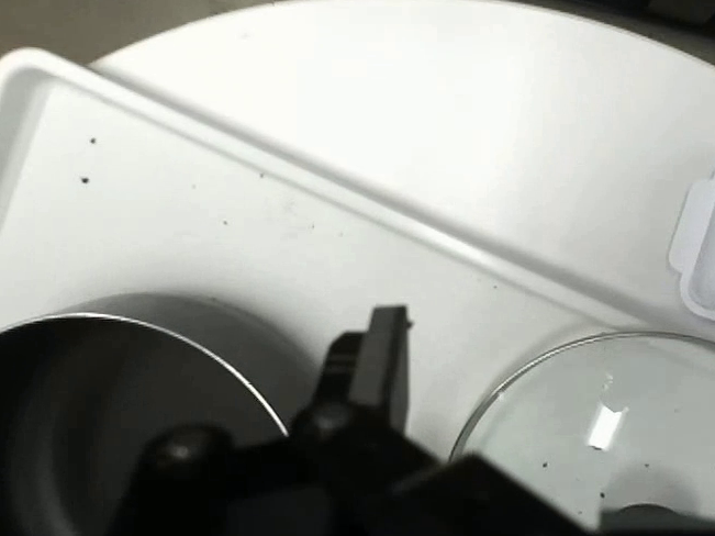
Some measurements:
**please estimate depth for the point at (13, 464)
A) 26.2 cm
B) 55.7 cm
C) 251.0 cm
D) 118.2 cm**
B

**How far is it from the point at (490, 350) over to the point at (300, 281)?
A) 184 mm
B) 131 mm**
B

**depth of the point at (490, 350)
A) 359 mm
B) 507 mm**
B

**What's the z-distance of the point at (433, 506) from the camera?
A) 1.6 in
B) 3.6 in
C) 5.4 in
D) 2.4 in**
B

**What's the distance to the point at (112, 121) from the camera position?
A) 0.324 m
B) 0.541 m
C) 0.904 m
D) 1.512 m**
B

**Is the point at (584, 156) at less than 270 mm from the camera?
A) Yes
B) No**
B

